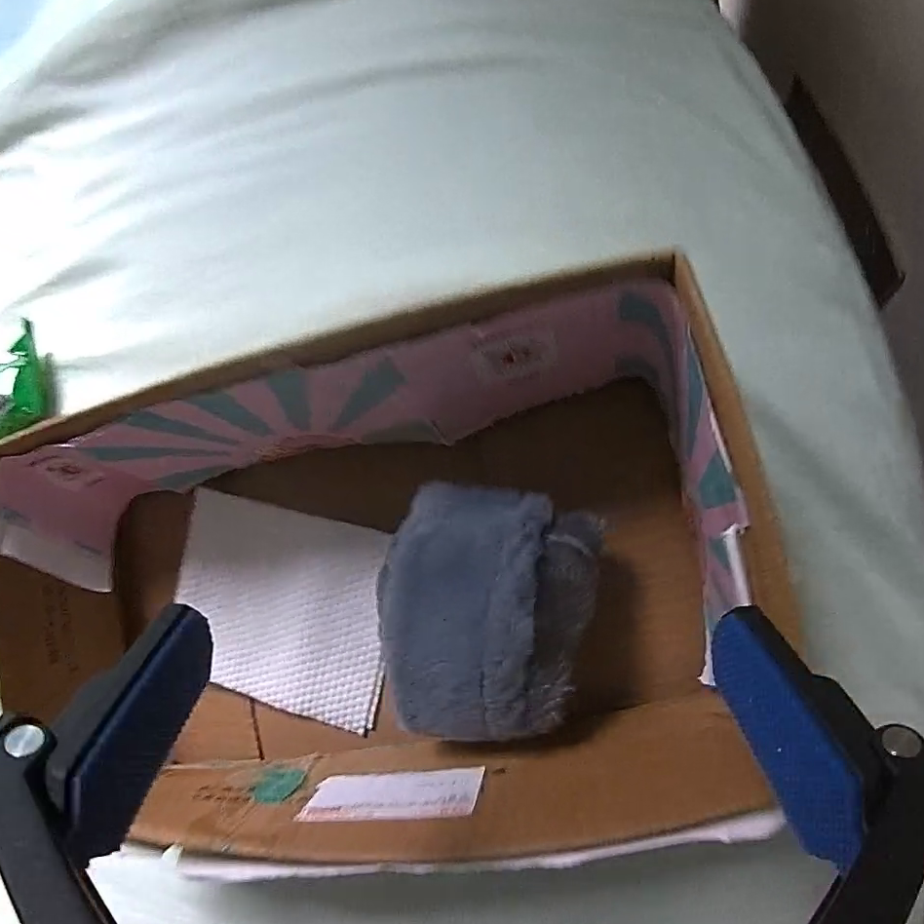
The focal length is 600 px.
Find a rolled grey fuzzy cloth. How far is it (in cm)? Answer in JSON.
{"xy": [490, 606], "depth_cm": 17.9}
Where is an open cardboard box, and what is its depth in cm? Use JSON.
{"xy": [456, 816], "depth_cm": 15.4}
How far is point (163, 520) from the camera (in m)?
0.271
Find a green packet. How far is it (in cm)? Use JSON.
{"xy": [8, 390], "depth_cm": 29.2}
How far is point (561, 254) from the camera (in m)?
0.262
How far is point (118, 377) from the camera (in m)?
0.308
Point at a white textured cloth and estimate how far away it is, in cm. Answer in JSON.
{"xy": [290, 626], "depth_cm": 24.8}
